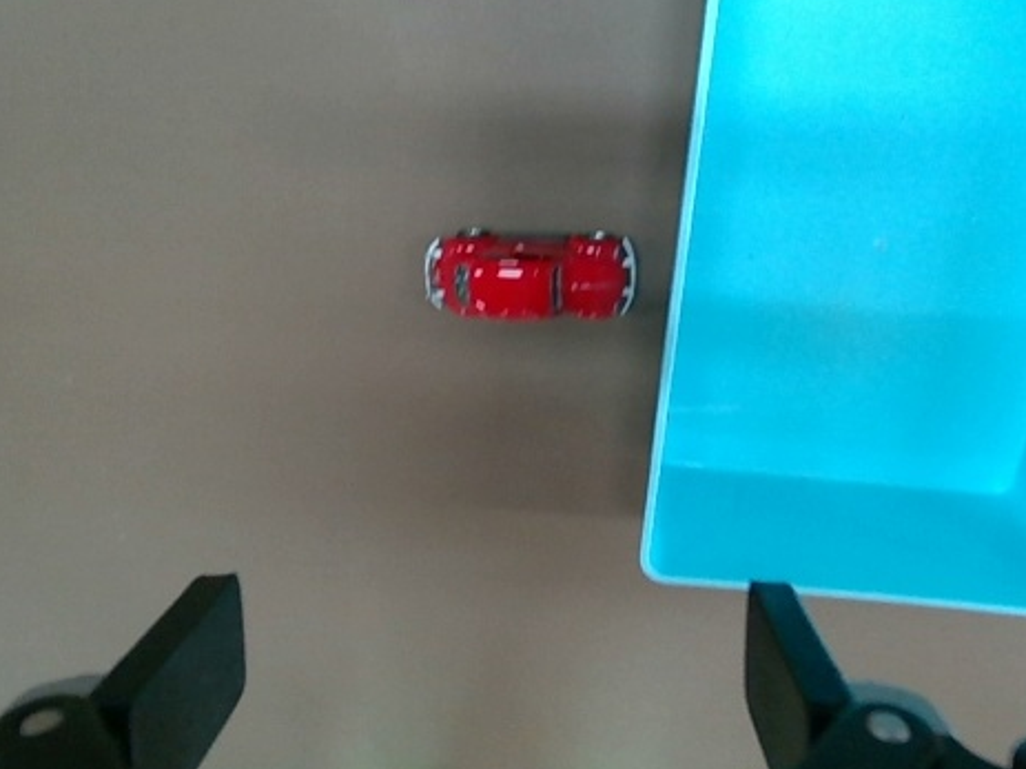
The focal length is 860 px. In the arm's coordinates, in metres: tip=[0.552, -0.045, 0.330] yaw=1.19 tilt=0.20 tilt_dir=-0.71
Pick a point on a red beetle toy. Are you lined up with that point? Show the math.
Red beetle toy: at (481, 275)
Where the gripper would land: (572, 221)
Gap right in the image ≈ -0.046 m
Gap up in the image ≈ -0.020 m
Image right, in the arm's axes = (cos(yaw), sin(yaw)) = (cos(1.19), sin(1.19)) = (0.372, 0.928)
Image up, in the arm's axes = (-sin(yaw), cos(yaw)) = (-0.928, 0.372)
Move = gap right * image right + gap up * image up = -0.046 * (0.372, 0.928) + (-0.020) * (-0.928, 0.372) = (0.001, -0.050) m
New position = tip + move = (0.552, -0.045) + (0.001, -0.050) = (0.553, -0.095) m
Length of the move = sqrt(0.001^2 + (-0.050)^2) = 0.050 m
Lined up (within 0.02 m)? 0.050 >= 0.02, so no
